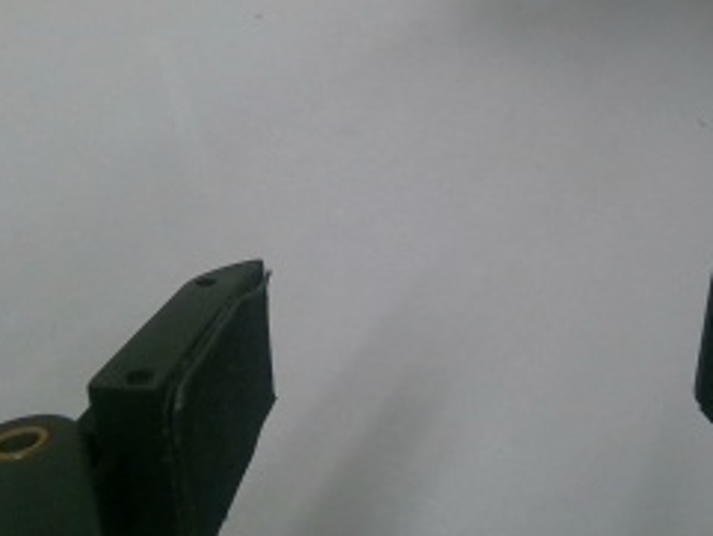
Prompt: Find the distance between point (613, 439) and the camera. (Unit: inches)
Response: 6.7 in

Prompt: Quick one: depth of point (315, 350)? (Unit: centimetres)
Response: 17.6 cm

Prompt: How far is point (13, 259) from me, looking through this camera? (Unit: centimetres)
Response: 18.2 cm

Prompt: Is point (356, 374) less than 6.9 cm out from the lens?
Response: no

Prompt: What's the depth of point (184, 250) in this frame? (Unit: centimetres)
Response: 19.0 cm

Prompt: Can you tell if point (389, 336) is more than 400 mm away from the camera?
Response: no

